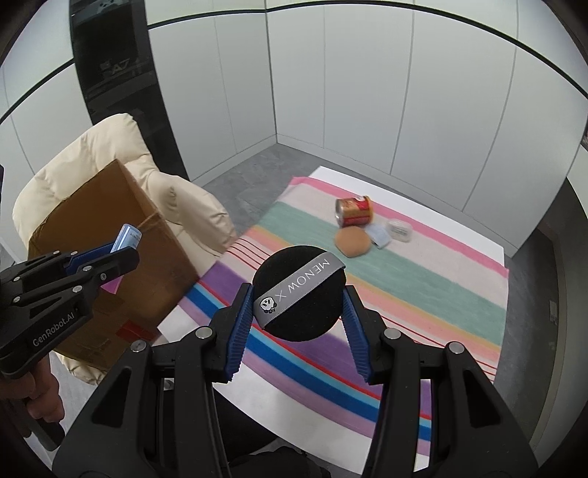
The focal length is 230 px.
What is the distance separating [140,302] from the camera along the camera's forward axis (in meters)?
0.281

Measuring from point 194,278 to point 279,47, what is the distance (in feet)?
4.542

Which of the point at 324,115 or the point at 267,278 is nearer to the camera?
the point at 267,278

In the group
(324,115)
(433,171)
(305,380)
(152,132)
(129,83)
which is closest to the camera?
(305,380)

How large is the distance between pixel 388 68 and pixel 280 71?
70.4cm

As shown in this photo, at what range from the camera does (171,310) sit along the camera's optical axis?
35.2 cm

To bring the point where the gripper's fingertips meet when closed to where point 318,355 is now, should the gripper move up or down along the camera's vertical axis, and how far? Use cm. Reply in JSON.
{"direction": "down", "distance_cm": 13.8}

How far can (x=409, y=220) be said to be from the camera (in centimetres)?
44.7

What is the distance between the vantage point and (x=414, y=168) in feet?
3.436

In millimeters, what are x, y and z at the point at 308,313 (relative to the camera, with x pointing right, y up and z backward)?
(6, -40, -104)

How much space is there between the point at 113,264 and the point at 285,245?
12.54 inches

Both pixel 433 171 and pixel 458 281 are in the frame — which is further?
pixel 433 171

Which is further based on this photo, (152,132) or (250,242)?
(152,132)

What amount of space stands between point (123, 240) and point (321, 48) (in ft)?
4.209

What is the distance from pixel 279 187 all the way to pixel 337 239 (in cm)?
91.0

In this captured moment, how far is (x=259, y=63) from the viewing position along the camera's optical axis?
1120mm

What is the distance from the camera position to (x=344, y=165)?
1.363 metres

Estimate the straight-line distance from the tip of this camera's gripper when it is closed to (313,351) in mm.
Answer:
210

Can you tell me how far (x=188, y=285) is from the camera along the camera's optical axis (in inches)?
14.42

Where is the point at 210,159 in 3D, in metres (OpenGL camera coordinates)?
(-0.514, 0.441, -1.267)

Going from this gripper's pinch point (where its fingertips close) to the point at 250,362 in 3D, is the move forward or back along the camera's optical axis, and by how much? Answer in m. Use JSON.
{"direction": "forward", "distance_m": 0.151}

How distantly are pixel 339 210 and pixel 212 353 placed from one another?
0.376m

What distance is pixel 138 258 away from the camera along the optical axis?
14.4 cm

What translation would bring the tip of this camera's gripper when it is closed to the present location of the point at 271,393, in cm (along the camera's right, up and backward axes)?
(-3.4, -18.4, -12.1)

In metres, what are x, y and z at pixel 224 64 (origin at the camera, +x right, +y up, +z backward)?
(-0.393, 0.926, -0.965)

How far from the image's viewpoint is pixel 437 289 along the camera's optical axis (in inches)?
13.16

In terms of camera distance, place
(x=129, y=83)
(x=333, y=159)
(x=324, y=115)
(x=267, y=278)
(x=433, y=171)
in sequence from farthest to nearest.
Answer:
(x=333, y=159) > (x=324, y=115) > (x=433, y=171) > (x=129, y=83) > (x=267, y=278)
